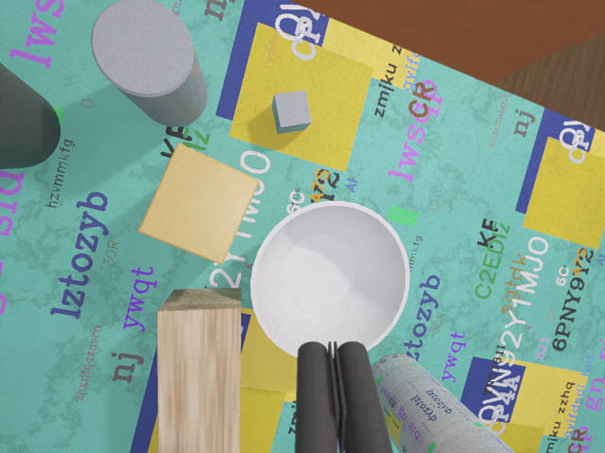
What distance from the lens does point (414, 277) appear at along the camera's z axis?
0.828ft

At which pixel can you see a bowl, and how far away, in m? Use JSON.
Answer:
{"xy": [330, 277], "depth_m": 0.234}

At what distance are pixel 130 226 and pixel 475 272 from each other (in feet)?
0.91

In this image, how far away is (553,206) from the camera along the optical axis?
274 millimetres

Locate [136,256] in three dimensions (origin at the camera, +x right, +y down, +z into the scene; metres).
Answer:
(-0.115, 0.021, 0.209)

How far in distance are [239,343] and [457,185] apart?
0.689 feet

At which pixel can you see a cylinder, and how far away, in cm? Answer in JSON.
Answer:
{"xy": [150, 60], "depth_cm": 14.5}

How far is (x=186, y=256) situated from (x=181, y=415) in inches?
3.89

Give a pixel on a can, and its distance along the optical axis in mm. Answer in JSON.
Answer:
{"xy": [427, 412], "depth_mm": 185}

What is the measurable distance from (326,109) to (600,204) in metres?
0.28

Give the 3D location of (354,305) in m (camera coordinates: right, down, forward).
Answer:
(0.040, 0.061, 0.232)

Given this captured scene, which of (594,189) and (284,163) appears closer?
(284,163)

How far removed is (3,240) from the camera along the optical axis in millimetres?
193

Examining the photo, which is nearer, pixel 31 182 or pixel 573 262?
pixel 31 182

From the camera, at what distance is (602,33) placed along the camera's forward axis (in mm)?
1036

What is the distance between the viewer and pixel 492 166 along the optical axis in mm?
258

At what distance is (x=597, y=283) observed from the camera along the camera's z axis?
0.955 ft

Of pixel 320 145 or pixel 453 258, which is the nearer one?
pixel 320 145

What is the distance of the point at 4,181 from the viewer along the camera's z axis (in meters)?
0.19

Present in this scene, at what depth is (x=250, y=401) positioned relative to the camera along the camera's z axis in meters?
0.23

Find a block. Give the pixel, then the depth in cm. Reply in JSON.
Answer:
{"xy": [198, 205], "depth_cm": 15.6}
